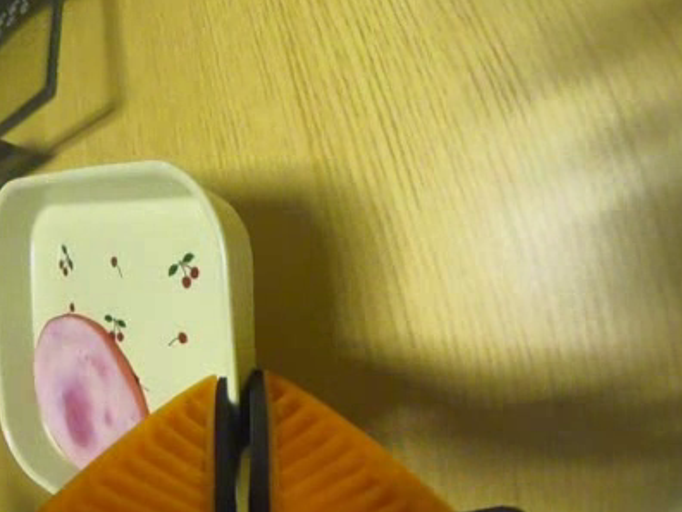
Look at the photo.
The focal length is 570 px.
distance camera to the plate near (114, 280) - 188 millimeters
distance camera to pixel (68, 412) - 198 millimeters
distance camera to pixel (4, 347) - 205 millimeters
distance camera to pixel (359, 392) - 197 millimeters
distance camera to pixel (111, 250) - 189 millimeters
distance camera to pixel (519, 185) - 166 millimeters
